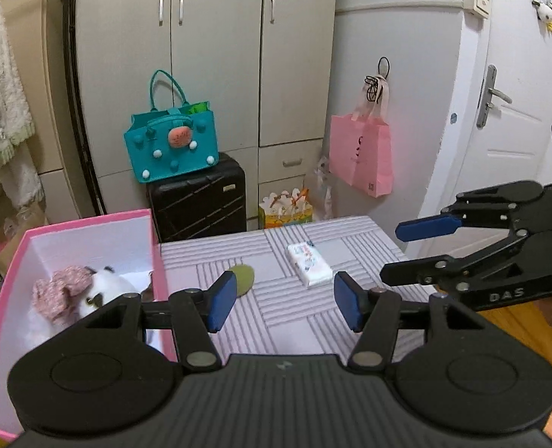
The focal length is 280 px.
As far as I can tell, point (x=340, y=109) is 118.2 centimeters from the camera.
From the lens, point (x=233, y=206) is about 104.8 centimeters away.
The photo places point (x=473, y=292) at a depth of 12.1 centimeters.
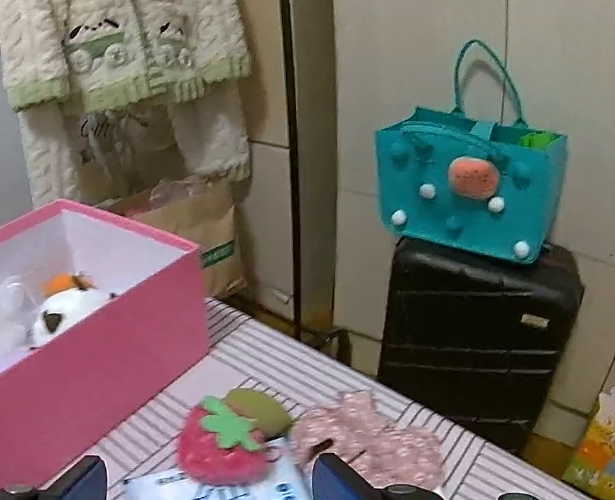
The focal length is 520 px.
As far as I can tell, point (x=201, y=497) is 31.3 centimeters from the camera.
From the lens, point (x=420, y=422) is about 40.2 centimeters away.
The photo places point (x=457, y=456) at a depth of 37.2 centimeters.
